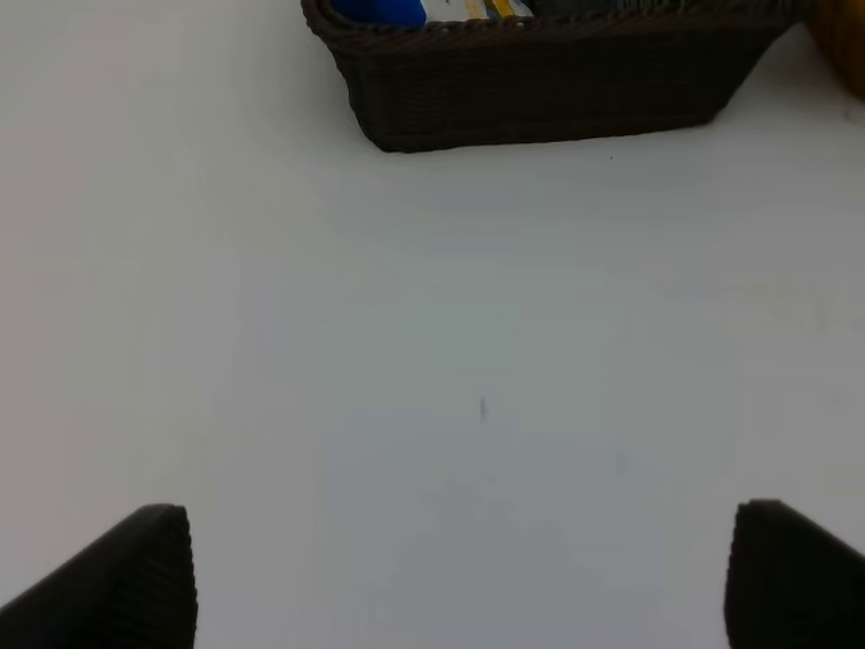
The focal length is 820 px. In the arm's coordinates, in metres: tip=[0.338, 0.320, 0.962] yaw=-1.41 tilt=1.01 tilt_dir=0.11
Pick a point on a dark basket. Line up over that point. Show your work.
Dark basket: pixel (541, 88)
Spot straight below the gripper: below the picture
Gap right in the picture: about 0.073 m
Gap up in the picture: about 0.345 m
Picture right, in the arm's axes = (cos(yaw), sin(yaw)) = (cos(-1.41), sin(-1.41)) = (0.160, -0.987)
Picture up, in the arm's axes = (-sin(yaw), cos(yaw)) = (0.987, 0.160)
Move = gap right * picture right + gap up * picture up = 0.073 * (0.160, -0.987) + 0.345 * (0.987, 0.160) = (0.352, -0.017) m
New position = tip + move = (0.338, 0.320) + (0.352, -0.017) = (0.690, 0.303) m
Length of the move = sqrt(0.352^2 + (-0.017)^2) = 0.352 m
Lined up to begin with (within 0.02 m)? 0.352 >= 0.02, so no
